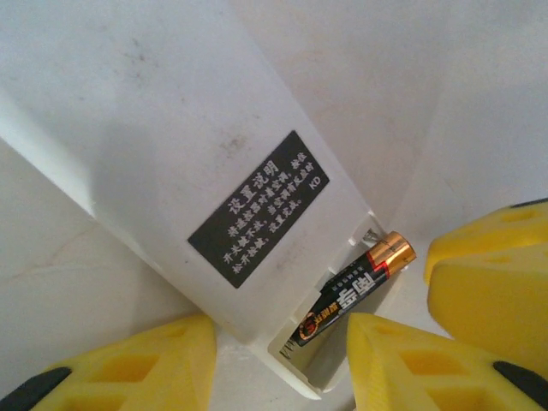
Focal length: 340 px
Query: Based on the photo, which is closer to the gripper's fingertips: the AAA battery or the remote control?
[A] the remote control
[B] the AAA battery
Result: B
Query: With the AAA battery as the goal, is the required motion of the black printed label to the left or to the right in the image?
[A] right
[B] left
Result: A
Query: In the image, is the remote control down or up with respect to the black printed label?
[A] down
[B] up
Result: B
